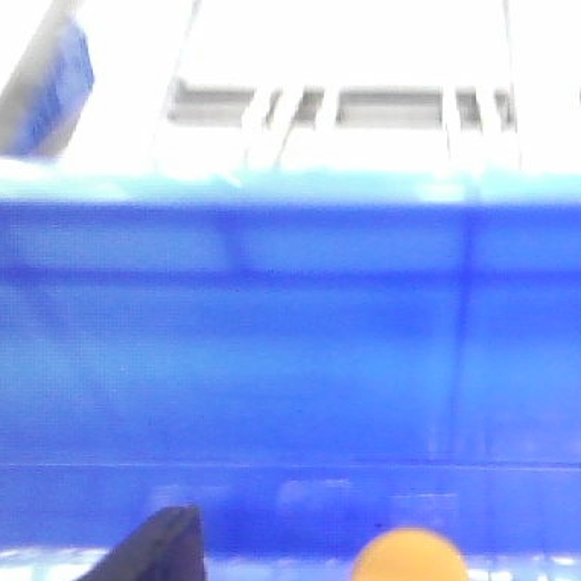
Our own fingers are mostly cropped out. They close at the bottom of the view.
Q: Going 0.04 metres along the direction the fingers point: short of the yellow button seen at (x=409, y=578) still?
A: Yes
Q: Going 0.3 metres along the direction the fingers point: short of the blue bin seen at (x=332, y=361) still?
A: No
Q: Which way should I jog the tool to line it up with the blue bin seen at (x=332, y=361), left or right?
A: Looks like left.
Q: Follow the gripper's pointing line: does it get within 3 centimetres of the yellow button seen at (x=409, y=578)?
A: No
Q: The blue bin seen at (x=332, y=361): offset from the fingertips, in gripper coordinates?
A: You'd move 0.027 metres left, 0.030 metres down and 0.156 metres forward.
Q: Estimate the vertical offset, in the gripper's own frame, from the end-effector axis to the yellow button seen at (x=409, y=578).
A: You'd move 0.078 metres down.
